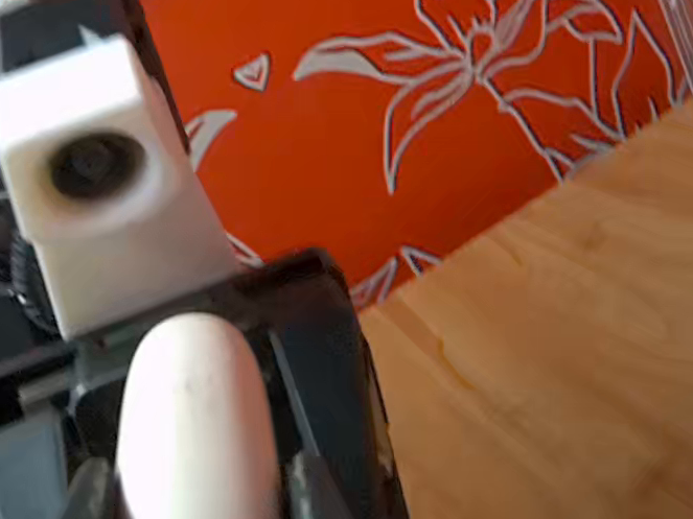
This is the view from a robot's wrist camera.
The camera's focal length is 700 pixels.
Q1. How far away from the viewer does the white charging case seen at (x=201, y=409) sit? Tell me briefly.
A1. Somewhere near 8.8 cm.

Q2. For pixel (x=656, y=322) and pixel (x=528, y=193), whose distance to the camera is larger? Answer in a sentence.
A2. Pixel (x=528, y=193) is the farther one.

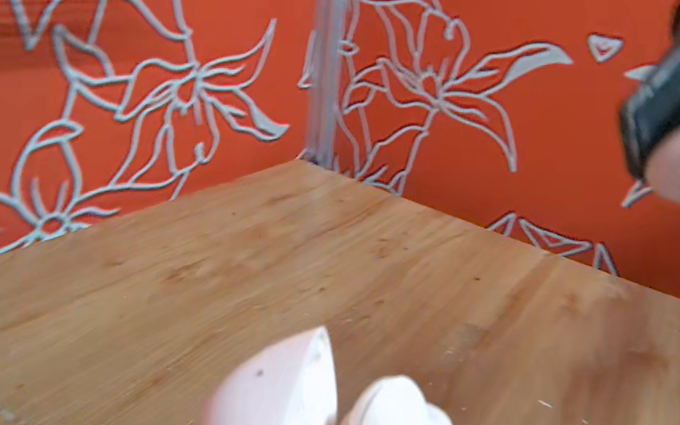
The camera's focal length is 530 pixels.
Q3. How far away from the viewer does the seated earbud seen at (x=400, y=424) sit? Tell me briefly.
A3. Somewhere near 8.1 cm.

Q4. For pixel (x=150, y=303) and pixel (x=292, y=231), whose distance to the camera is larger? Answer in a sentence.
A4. Pixel (x=292, y=231) is the farther one.

